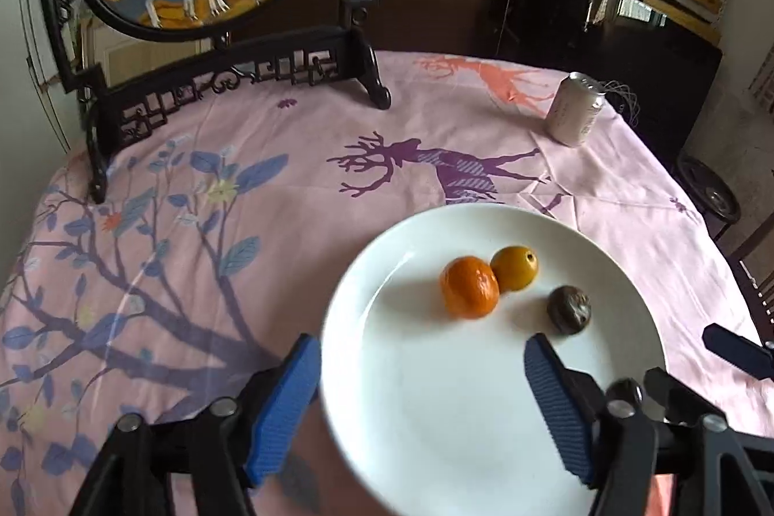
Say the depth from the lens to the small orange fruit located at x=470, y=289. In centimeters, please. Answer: roughly 22.7cm
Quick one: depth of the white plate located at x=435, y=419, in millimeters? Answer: roughly 205mm
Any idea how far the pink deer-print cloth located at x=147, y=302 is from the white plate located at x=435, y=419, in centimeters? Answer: roughly 24.0cm
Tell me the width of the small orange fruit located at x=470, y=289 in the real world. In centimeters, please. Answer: roughly 3.7cm
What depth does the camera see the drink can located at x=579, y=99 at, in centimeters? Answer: roughly 38.4cm
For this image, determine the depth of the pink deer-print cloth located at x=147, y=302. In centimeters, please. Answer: roughly 22.1cm
